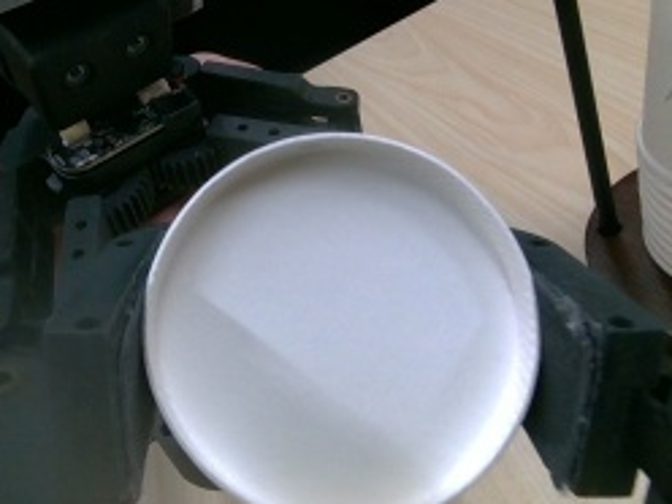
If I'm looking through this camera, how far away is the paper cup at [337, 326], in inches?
3.2
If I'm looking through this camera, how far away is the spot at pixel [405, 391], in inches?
3.2
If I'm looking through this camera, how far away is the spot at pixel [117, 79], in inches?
6.4
